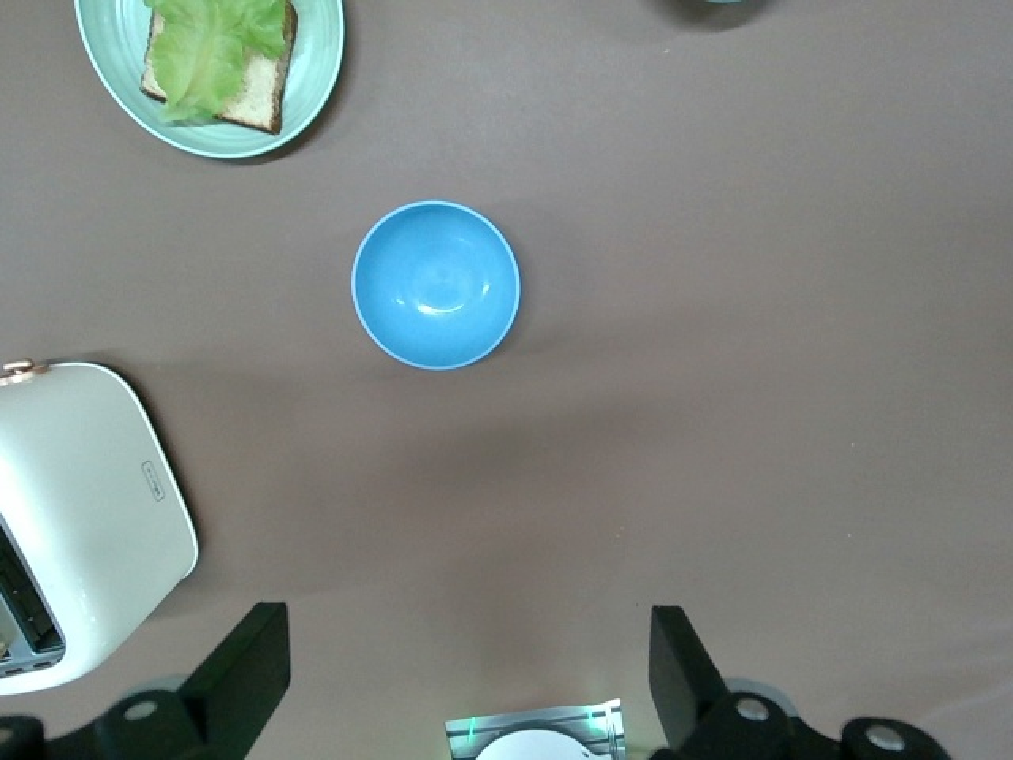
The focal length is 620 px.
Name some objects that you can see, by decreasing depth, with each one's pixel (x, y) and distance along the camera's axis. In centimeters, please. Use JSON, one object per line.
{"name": "blue bowl", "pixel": [436, 285], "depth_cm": 52.6}
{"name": "bread slice", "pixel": [258, 105], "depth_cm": 47.8}
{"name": "light green plate", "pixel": [113, 32], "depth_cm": 47.0}
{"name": "white toaster", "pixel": [97, 531], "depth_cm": 46.7}
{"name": "green lettuce leaf", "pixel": [198, 59], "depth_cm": 45.6}

